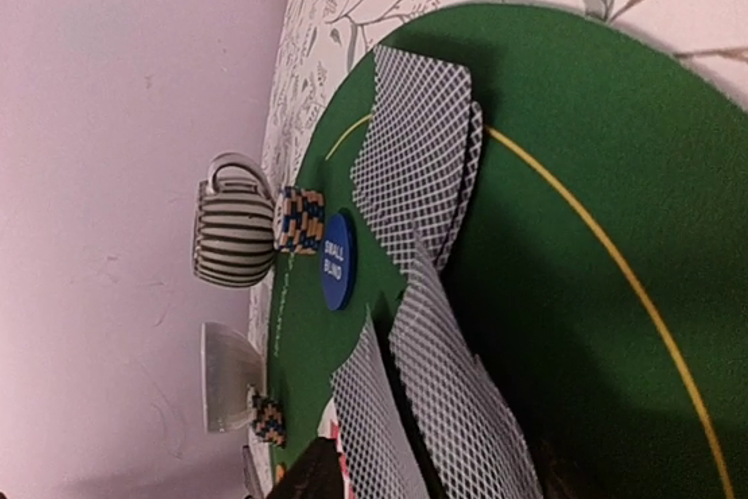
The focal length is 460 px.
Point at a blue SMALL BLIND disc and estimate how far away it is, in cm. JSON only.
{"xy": [336, 262], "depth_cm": 22.0}
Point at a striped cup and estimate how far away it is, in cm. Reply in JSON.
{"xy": [232, 220], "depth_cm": 36.0}
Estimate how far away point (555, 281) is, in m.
0.097
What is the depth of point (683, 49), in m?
0.073
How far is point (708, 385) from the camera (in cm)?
6.3
